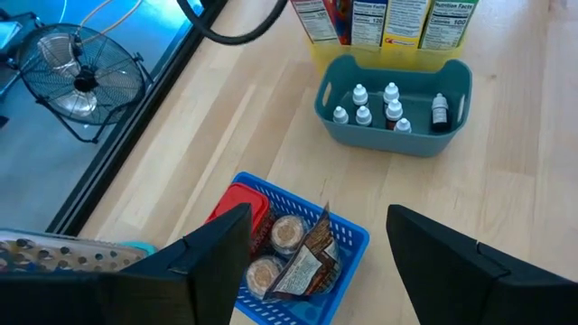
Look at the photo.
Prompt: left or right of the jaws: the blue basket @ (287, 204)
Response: left

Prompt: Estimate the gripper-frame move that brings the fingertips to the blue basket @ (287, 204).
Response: 1.5 cm left, then 8.8 cm down, then 17.9 cm forward

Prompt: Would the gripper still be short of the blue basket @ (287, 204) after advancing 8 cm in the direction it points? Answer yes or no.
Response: yes

